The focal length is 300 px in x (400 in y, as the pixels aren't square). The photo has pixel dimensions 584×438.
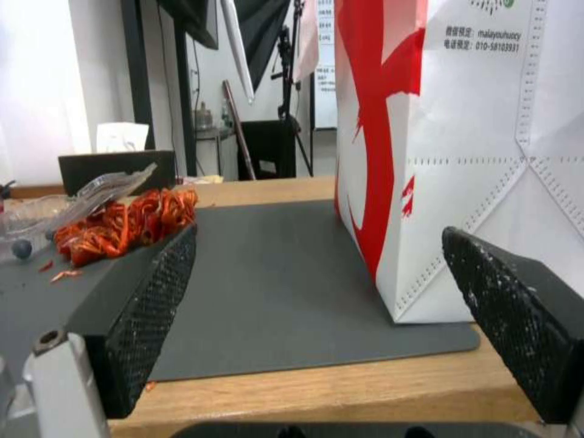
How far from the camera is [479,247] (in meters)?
0.098

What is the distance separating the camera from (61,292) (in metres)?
0.304

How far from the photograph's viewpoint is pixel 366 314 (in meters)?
0.248

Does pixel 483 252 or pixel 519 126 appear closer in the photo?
pixel 483 252

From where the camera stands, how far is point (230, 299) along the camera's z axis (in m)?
0.283

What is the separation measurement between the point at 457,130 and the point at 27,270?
0.461 m

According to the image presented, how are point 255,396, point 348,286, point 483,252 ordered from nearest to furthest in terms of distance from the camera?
point 483,252 < point 255,396 < point 348,286

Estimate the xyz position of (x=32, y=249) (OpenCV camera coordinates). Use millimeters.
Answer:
(-340, 28, 382)

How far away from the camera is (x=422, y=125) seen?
19.7cm

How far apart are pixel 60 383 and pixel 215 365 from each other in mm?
154

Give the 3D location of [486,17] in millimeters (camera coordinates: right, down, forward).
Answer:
(124, -97, 186)

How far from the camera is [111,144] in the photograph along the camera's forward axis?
71.5 cm

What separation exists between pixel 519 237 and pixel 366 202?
117mm

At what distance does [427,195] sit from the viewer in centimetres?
20.6

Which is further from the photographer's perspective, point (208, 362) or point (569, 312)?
point (208, 362)

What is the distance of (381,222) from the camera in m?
0.245

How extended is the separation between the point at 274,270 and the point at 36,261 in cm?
30.3

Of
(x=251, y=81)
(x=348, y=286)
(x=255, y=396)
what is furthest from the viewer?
(x=251, y=81)

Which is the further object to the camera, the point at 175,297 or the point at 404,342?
the point at 404,342

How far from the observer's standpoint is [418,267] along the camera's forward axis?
0.216 meters

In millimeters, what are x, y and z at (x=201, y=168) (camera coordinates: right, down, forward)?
(-563, -239, 1813)

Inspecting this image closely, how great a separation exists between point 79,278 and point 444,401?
0.366m

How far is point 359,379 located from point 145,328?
0.471ft
